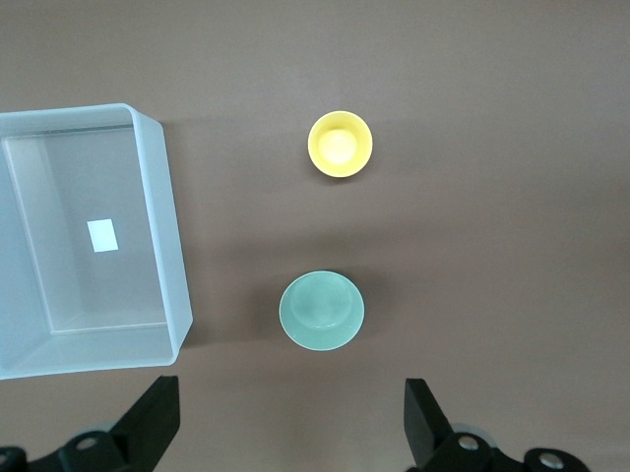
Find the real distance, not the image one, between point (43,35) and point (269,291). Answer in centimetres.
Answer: About 45.0 centimetres.
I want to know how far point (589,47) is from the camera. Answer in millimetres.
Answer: I'd estimate 504 millimetres.
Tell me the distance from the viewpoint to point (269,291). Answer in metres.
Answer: Estimated at 0.577 metres.
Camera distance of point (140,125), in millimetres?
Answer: 433 millimetres from the camera.
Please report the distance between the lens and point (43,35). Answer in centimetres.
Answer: Roughly 48.8 centimetres from the viewpoint.
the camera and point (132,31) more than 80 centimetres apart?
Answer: No.
